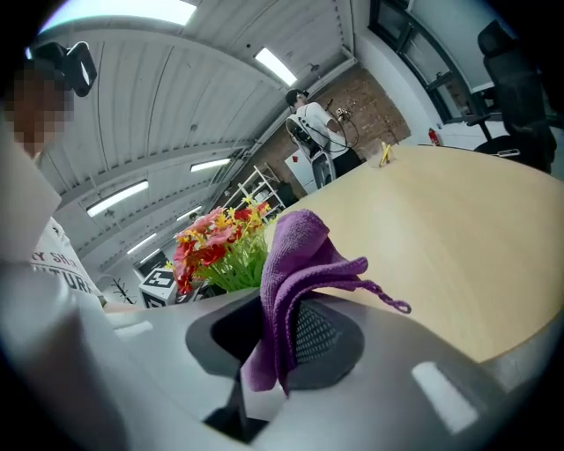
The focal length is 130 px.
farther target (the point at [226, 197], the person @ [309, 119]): The point at [226, 197].
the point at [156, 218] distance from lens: 393 cm.
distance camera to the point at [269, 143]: 407 cm.
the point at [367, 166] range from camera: 64 cm.
